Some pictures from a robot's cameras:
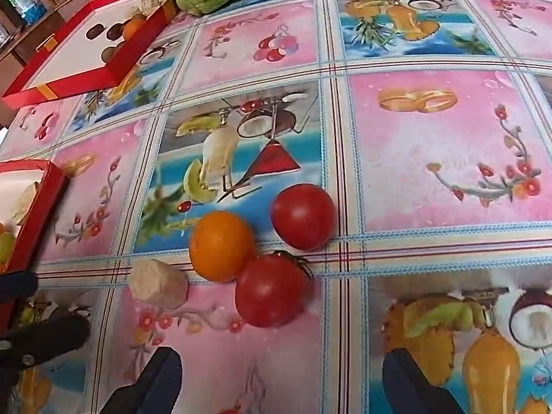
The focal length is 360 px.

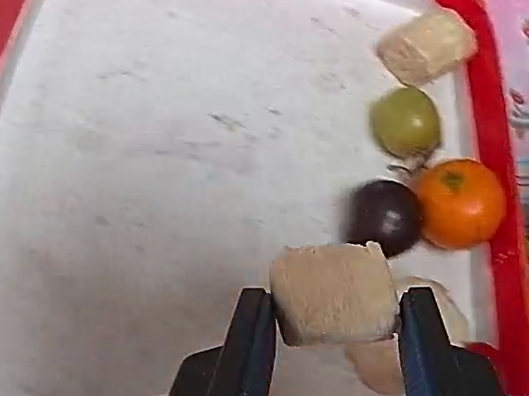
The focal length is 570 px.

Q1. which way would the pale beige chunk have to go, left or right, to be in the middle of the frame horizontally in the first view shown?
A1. right

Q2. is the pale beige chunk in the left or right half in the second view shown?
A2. right

